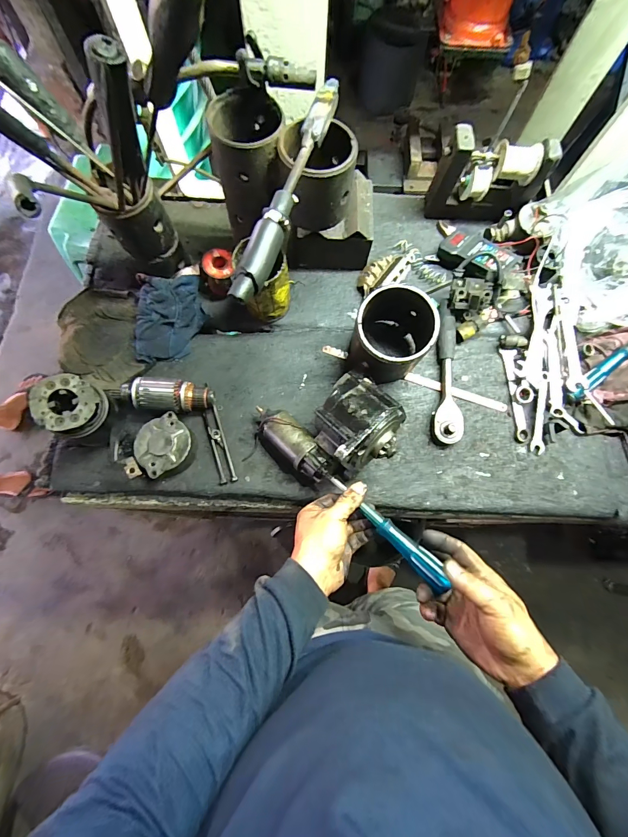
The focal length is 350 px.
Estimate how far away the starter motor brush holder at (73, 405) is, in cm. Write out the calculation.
Edges: (27, 405), (109, 405)
Real span across the line of sight: about 10.4 cm
Span in the image = 109 - 27 = 82 px
Distance = focal length * real span / span in the image = 350 * 10.4 / 82 = 44.4 cm
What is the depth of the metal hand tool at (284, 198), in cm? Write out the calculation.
Edges: (338, 82), (236, 301)
Real span across the line of sight: about 25.0 cm
Span in the image = sqrt((338 - 236)^2 + (301 - 82)^2) = 242 px
Distance = focal length * real span / span in the image = 350 * 25.0 / 242 = 36.2 cm
